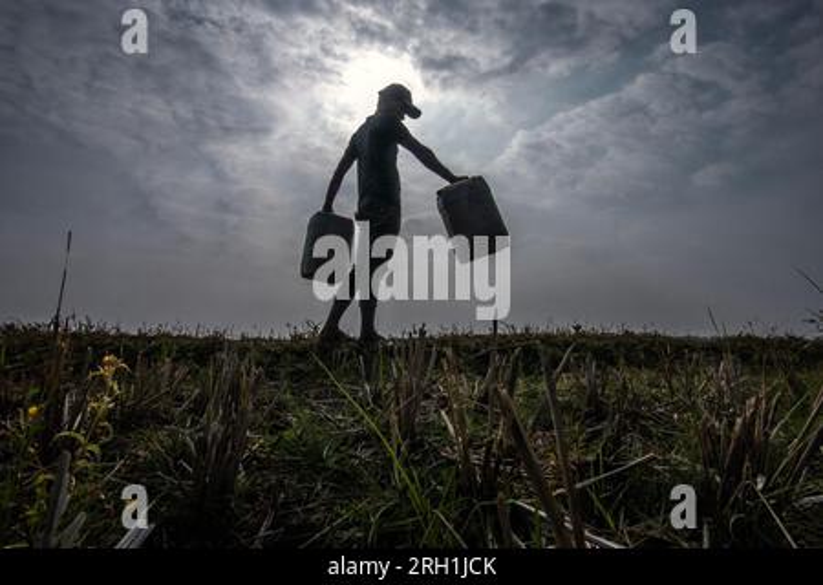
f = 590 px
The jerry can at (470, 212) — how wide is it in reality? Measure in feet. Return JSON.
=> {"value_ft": 1.1}
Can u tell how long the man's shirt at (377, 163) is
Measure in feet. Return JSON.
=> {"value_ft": 2.1}
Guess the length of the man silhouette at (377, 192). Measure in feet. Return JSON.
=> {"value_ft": 5.5}
